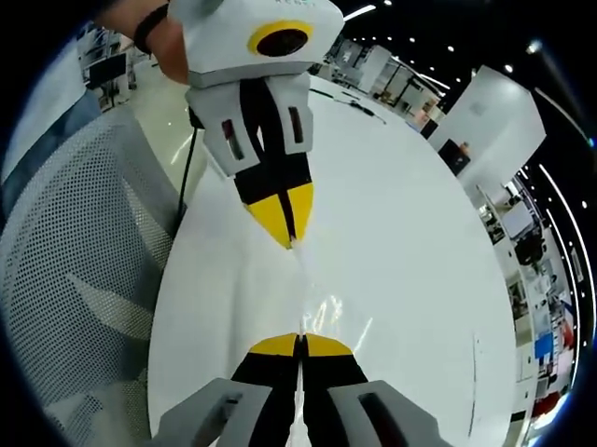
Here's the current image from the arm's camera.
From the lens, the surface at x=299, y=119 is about 11.7 centimeters away.
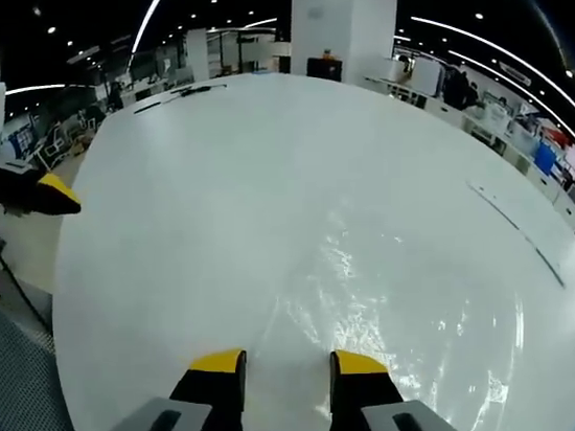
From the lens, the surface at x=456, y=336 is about 11.3 centimeters away.
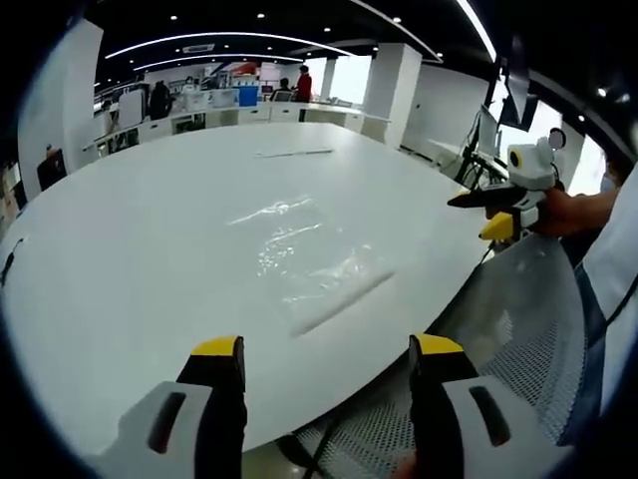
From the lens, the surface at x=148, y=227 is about 26.9 centimeters away.
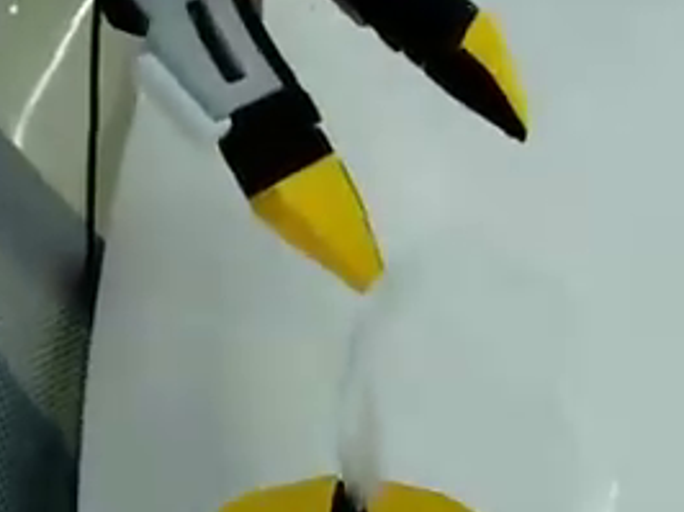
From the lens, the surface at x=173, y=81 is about 13.6 centimeters away.
